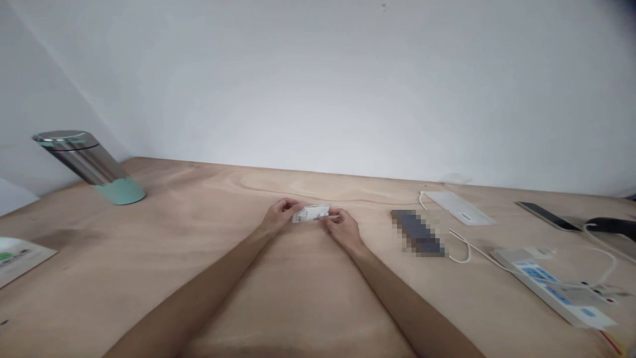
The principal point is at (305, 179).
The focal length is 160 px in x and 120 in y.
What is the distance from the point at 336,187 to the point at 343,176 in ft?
0.394

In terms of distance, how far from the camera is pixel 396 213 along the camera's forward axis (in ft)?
1.674

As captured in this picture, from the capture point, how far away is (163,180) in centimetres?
49.3

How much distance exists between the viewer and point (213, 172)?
560 millimetres

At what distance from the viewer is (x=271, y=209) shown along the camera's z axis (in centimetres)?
37.0

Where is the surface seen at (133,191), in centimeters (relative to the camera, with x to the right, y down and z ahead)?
(-44.9, 4.0, 40.8)

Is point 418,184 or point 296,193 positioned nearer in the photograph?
point 296,193

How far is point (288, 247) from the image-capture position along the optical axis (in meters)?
0.354

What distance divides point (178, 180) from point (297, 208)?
0.415 metres

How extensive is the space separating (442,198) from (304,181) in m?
0.552

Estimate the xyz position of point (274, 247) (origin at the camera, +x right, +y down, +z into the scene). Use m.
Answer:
(-0.069, 0.200, 0.348)

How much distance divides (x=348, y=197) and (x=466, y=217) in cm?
41.7

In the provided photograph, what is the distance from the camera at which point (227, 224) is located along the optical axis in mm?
390

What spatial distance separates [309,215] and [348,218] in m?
0.095

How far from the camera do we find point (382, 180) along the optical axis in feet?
2.323

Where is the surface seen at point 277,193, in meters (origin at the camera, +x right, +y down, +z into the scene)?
(-0.091, 0.062, 0.516)

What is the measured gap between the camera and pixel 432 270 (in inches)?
13.74

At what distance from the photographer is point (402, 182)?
2.355 feet

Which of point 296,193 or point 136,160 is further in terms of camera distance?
point 136,160

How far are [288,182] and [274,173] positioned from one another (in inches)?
3.15
